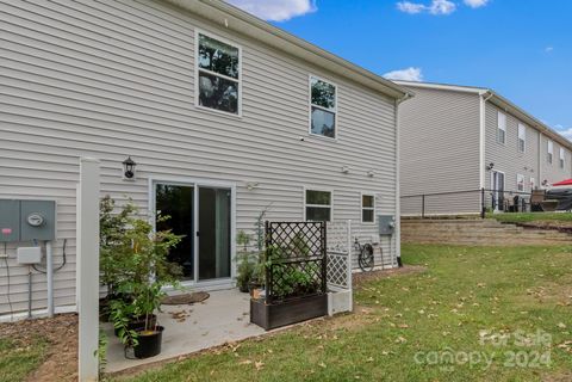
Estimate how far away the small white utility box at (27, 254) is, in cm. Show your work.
Edge pixels: (16, 255), (41, 255)
Real size: about 34.0 cm
Size in the image = 41 - 16 = 25 px
Focal length: about 360 px
Distance from the camera = focal length * real size / size in the image = 360 * 34.0 / 25 = 489.6 cm
